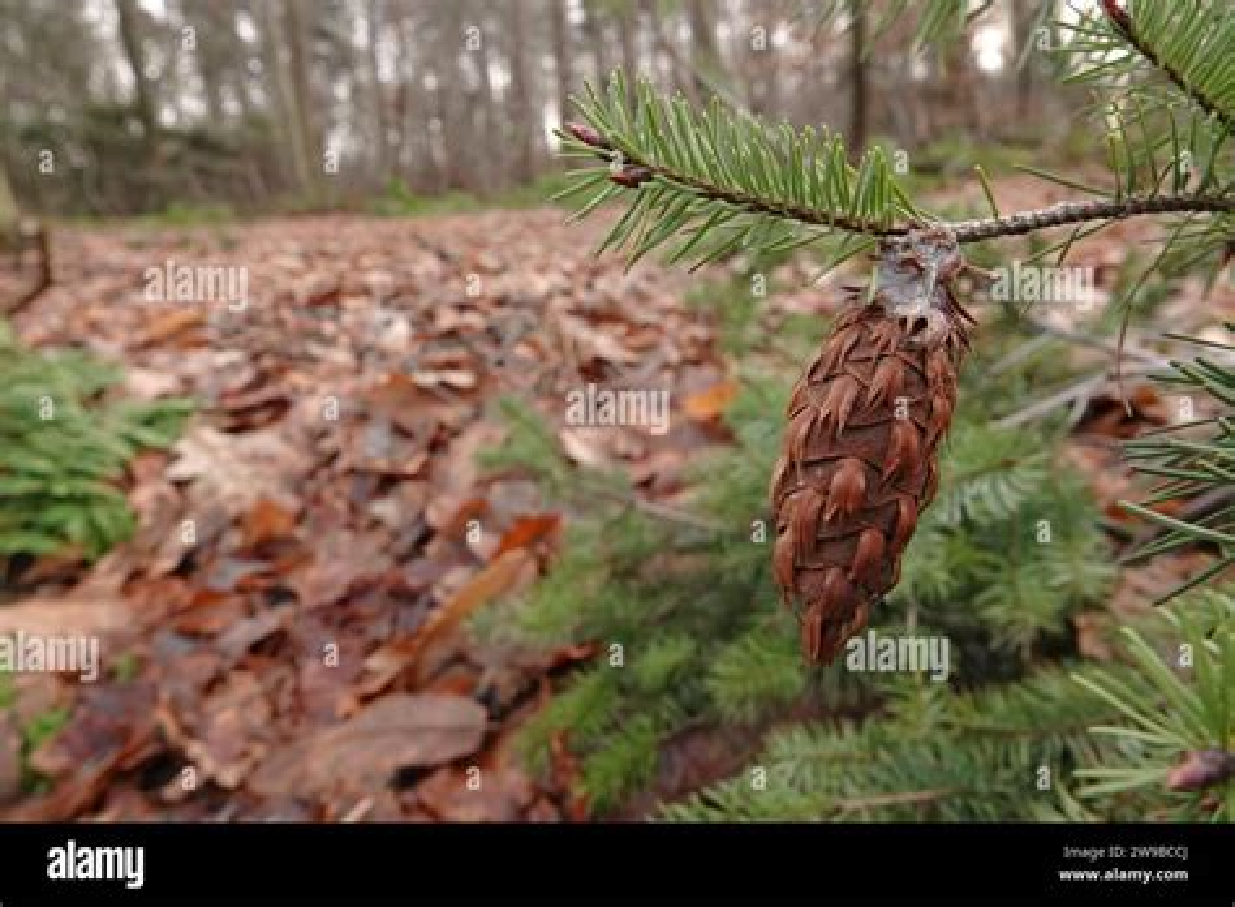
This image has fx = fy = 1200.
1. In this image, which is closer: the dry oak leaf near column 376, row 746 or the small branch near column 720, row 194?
The small branch is closer to the camera.
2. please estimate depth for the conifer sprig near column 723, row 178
It's about 22.2 cm away.
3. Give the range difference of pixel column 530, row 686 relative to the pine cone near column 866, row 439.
Pixel column 530, row 686 is farther by 38.3 cm.
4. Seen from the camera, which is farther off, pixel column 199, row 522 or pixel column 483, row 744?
The more distant is pixel column 199, row 522.
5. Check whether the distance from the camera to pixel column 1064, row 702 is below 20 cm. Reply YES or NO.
NO.
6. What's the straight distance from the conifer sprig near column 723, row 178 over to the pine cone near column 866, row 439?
My estimate is 5.5 cm.
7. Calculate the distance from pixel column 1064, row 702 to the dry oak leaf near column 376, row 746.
Estimated: 32.6 cm.
